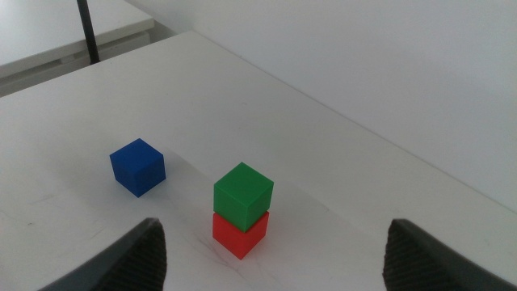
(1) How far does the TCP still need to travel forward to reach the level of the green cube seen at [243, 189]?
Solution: Around 26.8 centimeters to go.
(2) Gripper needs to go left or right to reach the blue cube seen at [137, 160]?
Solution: Easy: left.
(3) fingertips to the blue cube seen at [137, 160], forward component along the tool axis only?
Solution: Close to 36.4 centimeters.
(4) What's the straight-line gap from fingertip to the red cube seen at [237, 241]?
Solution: 34.1 centimeters in a straight line.
